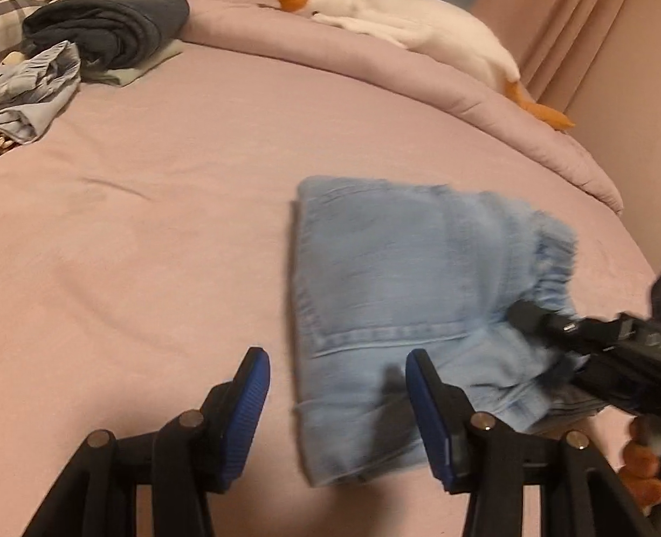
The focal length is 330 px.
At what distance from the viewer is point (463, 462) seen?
65 millimetres

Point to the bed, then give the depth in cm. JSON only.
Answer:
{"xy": [125, 245], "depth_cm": 17.5}

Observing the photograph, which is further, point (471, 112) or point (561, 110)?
point (561, 110)

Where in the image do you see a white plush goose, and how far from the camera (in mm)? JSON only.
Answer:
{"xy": [411, 23], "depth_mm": 601}

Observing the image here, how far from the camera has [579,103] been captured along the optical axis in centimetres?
118.7

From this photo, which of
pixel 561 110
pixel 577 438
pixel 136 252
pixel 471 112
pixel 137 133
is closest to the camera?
pixel 577 438

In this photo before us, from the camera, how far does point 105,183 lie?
20.0 centimetres

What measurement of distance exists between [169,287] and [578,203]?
2.503 ft

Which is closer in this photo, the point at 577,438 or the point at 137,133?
the point at 577,438

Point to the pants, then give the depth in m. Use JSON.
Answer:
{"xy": [395, 298], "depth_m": 0.153}

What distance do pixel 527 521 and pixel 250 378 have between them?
19.2 centimetres

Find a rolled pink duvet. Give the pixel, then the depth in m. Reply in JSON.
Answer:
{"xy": [395, 67], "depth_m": 0.519}

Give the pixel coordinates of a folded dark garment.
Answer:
(115,26)

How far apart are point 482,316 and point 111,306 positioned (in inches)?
7.91

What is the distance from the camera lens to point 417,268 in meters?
0.161

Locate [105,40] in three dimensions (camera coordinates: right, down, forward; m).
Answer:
(-0.272, -0.271, 0.252)

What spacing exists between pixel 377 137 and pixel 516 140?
422mm

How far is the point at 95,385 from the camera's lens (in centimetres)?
11.9

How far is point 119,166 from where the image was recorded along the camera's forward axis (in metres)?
0.215

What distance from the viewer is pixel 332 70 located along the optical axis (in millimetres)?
518

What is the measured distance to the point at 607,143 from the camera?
1.054 metres

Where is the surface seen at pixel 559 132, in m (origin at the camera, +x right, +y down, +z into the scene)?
(0.664, -0.402, 0.735)
